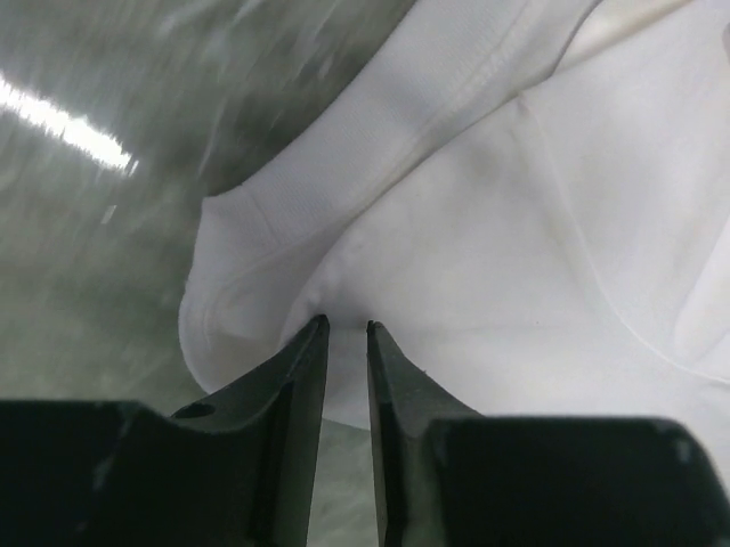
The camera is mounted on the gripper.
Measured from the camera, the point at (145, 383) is 14.4 cm away.
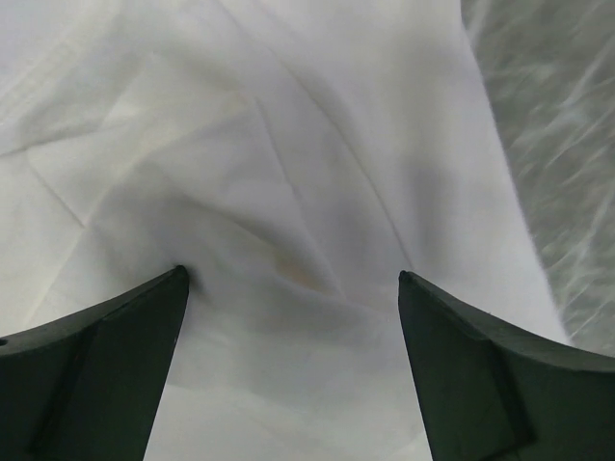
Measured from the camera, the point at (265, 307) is 16.4 cm away.
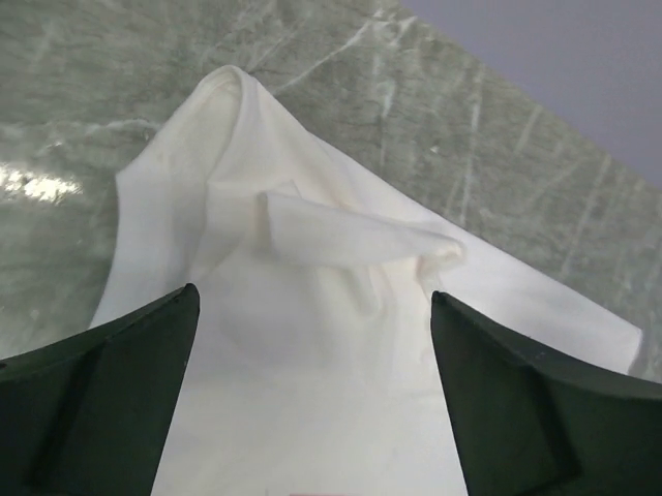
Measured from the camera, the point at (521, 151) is 40.5 cm away.
